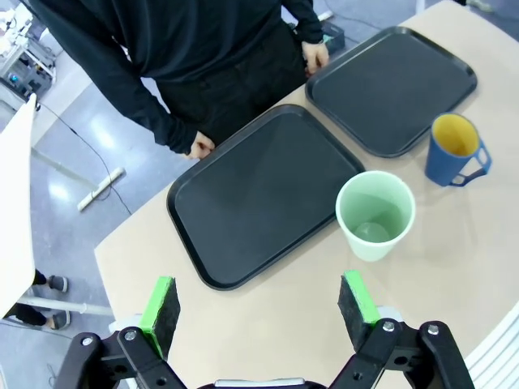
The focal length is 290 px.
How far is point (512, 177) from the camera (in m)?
0.39
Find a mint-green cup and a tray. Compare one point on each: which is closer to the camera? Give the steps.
Mint-green cup: at (375, 207), depth ~ 39.0 cm
Tray: at (253, 200), depth ~ 53.1 cm
Comparison: 39.0 < 53.1
Answer: mint-green cup
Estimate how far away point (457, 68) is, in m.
0.50
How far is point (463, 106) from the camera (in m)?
0.47
